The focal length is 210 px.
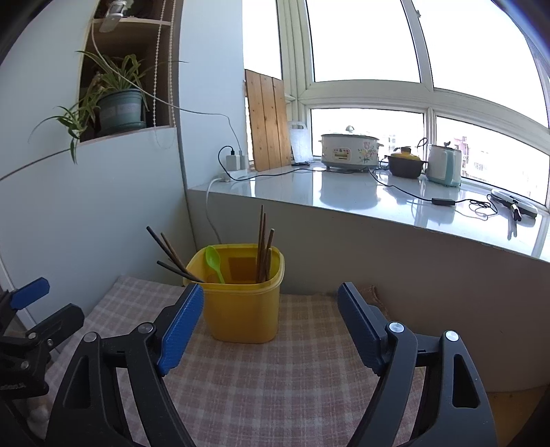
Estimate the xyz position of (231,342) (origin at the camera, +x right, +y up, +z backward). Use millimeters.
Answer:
(-68, -190, -315)

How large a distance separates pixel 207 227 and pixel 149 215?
17.4 centimetres

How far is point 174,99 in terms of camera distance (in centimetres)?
48.7

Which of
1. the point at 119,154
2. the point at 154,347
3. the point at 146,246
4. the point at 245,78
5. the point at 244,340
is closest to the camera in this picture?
the point at 154,347

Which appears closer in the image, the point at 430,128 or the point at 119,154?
the point at 119,154

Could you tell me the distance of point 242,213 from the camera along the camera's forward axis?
0.489 m

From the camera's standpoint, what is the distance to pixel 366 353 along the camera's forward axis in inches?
2.59

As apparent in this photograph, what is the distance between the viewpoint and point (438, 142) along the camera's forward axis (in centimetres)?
73.1

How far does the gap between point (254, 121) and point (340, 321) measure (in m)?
0.744

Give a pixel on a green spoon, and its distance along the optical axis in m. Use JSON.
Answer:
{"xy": [214, 260], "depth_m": 0.345}

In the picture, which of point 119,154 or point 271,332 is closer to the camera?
point 271,332

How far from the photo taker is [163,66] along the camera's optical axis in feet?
1.351

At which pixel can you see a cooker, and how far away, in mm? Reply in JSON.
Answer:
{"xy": [349, 148], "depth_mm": 716}

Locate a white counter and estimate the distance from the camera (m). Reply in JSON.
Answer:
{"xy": [361, 196], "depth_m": 0.437}

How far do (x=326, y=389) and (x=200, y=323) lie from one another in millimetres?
248

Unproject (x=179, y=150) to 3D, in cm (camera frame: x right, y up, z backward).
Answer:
(-27.2, 23.3, -55.4)

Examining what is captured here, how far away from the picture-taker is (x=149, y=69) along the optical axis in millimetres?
391

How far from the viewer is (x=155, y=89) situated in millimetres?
417

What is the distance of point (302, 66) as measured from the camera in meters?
0.908

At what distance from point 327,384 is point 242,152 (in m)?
0.688
